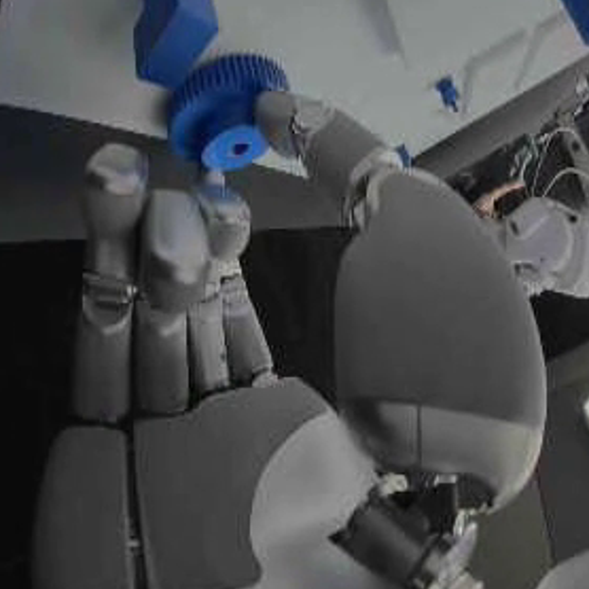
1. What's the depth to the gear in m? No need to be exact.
0.11 m.
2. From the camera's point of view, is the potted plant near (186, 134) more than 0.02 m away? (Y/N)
No potted plant in view, so I can't say.
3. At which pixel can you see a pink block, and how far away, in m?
I don't see any pink block in this image.
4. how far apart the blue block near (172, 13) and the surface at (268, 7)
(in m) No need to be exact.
0.05 m.
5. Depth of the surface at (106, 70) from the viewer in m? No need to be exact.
0.07 m.
